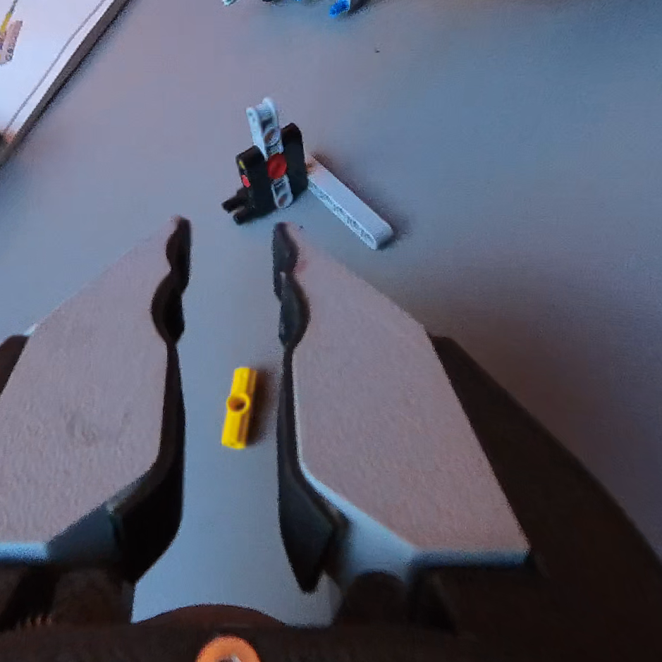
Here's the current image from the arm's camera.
**Estimate depth: point (x=487, y=57). No need to be exact. Spell it out.**
Ten inches.

**Distance of point (x=348, y=132) from the lens? No need to be exact. Spell it out.**
Nine inches.

**Depth estimate for point (x=36, y=444), please. No need to be exact. Spell it out.**
Three inches.

**Is it point (x=594, y=457) or point (x=559, y=71) that's closer to the camera?**
Point (x=594, y=457).

**Estimate, in the real 3D scene, the distance from point (x=348, y=132) to point (x=36, y=444). No need to be exact. Spell it out.**
Eight inches.

